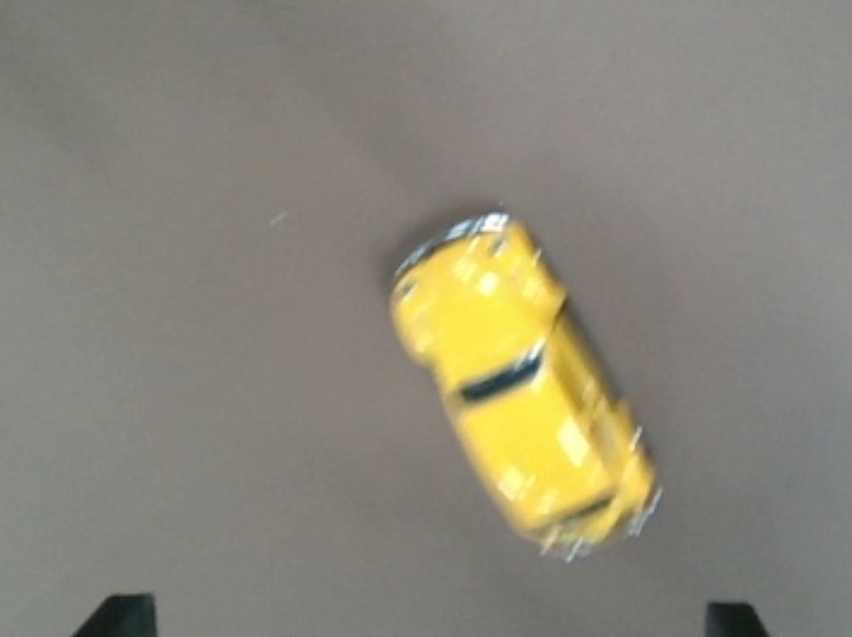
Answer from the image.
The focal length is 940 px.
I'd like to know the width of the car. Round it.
approx. 5 centimetres
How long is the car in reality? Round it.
approx. 11 centimetres
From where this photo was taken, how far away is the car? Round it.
approx. 27 centimetres
